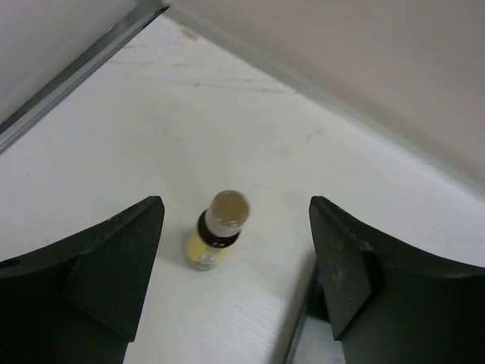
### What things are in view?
A small bottle or jar, a white surface, a grey strip along an edge, a dark object at the lower right, and two black gripper fingers.

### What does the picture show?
A small bottle with a tan top, a black band and a yellowish lower part sits on a white surface between two dark gripper fingers.

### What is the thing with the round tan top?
A small bottle or jar

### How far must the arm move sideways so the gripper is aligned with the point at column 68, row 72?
0.25 meters left

